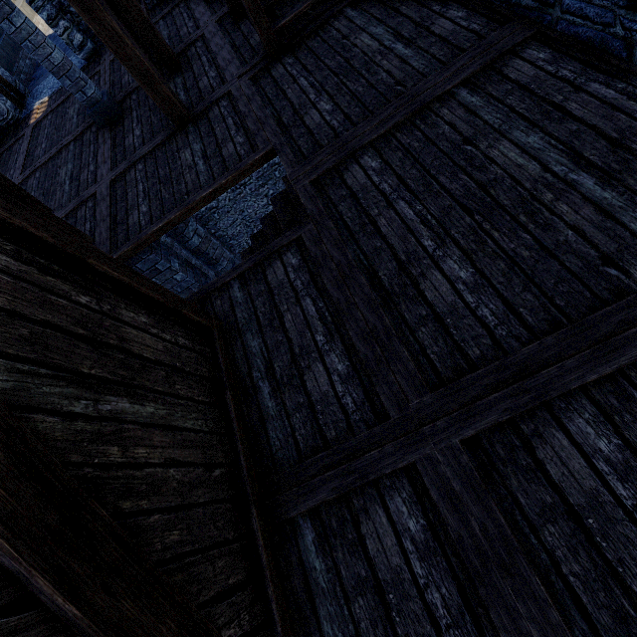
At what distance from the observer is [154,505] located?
1.63 m

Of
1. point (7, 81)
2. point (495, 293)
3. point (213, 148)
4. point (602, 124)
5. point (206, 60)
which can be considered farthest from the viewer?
point (7, 81)

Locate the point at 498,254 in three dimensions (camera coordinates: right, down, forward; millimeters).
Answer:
(1393, -498, 2469)

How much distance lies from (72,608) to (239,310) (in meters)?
2.47

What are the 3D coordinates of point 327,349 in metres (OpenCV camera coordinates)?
(0.08, 0.27, 2.72)

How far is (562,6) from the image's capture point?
289cm

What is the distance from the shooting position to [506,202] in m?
2.61

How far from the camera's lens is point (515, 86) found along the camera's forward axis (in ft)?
9.95

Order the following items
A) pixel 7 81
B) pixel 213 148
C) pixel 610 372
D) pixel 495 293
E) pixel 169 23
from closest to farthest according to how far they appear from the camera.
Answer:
1. pixel 610 372
2. pixel 495 293
3. pixel 213 148
4. pixel 169 23
5. pixel 7 81

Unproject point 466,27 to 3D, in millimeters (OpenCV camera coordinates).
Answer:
(1690, -3330, 3643)

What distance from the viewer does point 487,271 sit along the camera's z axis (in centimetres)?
245

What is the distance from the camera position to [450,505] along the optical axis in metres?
1.93

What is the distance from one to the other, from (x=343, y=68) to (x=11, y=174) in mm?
9363

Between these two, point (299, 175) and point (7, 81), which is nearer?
point (299, 175)

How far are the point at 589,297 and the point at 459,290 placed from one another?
80 centimetres

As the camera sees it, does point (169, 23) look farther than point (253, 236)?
Yes

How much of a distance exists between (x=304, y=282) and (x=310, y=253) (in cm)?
33

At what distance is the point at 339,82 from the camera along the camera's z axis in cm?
418

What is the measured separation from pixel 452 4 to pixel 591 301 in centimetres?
413

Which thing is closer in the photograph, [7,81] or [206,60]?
[206,60]

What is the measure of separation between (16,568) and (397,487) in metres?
1.87

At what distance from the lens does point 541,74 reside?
2.96 metres

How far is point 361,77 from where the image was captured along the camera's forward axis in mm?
4035
